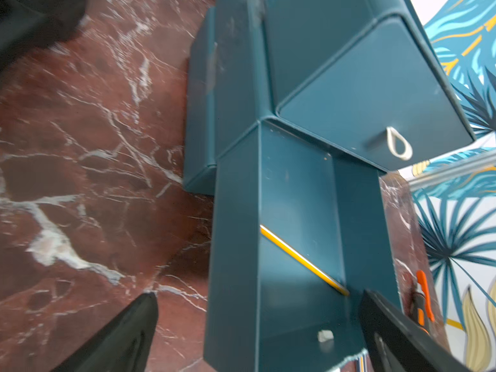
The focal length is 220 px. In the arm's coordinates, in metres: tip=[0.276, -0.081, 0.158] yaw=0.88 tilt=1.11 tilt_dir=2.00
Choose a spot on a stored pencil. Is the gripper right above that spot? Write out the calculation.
Stored pencil: pixel (302, 259)
Spot straight below the gripper: (151, 298)
Error right in the picture ≈ 0.115 m
Error up in the picture ≈ 0.032 m
Picture right, in the arm's axes = (cos(yaw), sin(yaw)) = (cos(0.88), sin(0.88)) = (0.637, 0.771)
Picture up, in the arm's axes = (-sin(yaw), cos(yaw)) = (-0.771, 0.637)
Move = error right × picture right + error up × picture up = 0.115 × (0.637, 0.771) + 0.032 × (-0.771, 0.637) = (0.049, 0.109) m
New position = tip + move = (0.276, -0.081) + (0.049, 0.109) = (0.325, 0.028) m
Distance to move = √(0.049² + 0.109²) = 0.120 m
Lined up (within 0.02 m)? 0.120 ≥ 0.02, so no
